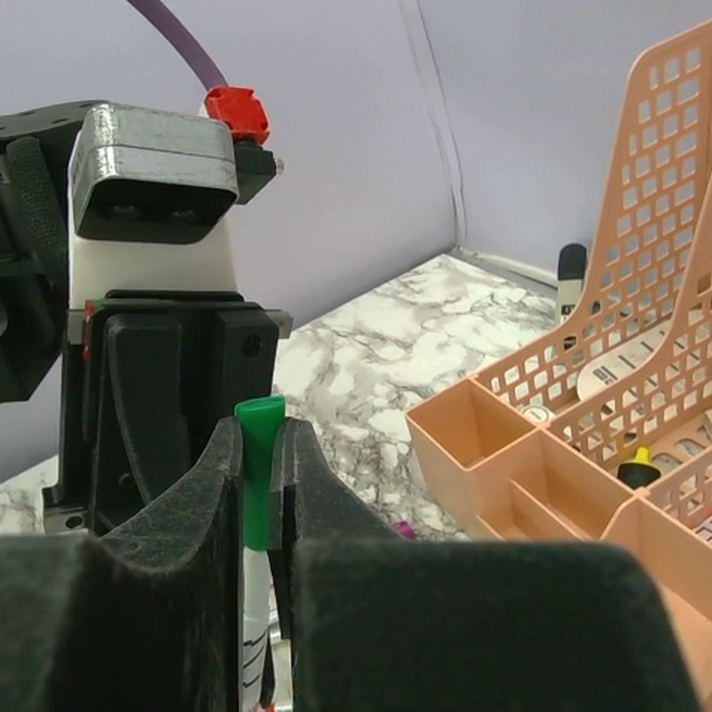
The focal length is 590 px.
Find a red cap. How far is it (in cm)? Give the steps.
Location: (233, 106)
Opposite edges: (215, 88), (268, 137)
Apparent size = sqrt((268 - 215)**2 + (137 - 88)**2) = 72 px
Real size ~ 2.3 cm
Distance from the camera = focal length * real size / apparent size = 590 * 2.3 / 72 = 18.8 cm
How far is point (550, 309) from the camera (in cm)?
66.4
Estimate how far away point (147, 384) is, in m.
0.181
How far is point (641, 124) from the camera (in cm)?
43.2
